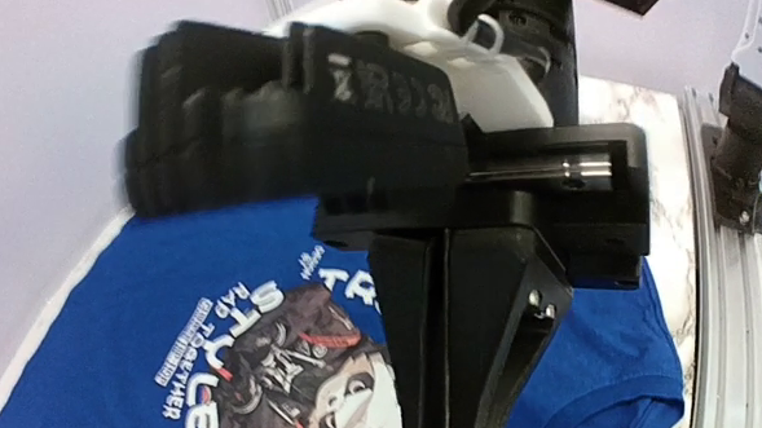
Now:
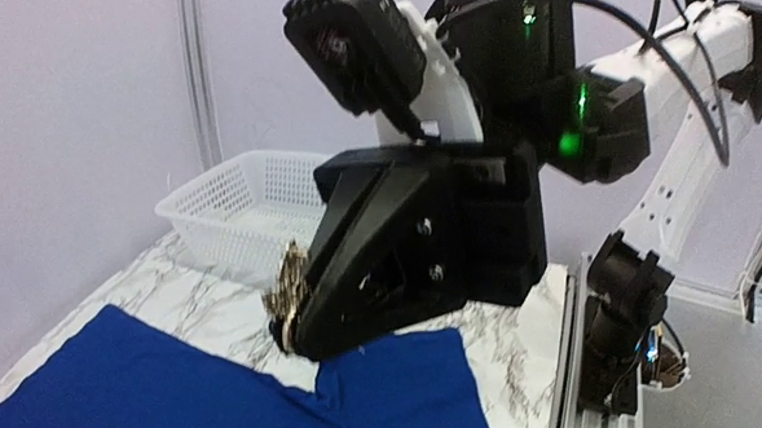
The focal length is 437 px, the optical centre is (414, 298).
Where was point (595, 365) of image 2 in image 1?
[725, 185]
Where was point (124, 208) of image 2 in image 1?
hidden
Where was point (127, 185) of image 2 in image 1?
hidden
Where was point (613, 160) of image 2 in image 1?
moved
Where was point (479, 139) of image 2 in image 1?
moved
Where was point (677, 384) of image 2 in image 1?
out of view
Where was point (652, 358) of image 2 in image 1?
out of view
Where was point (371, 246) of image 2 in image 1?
moved
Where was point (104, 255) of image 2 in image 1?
hidden
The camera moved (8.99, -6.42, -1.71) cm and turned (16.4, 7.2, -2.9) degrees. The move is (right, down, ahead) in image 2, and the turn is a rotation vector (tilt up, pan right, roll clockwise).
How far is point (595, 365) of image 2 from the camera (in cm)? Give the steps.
Match in image 1: (725, 185)
Lens distortion: too large to triangulate
Estimated depth ≈ 46.7 cm
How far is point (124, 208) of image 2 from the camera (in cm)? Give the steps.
Match in image 1: hidden, so can't triangulate
Estimated depth ≈ 63.7 cm
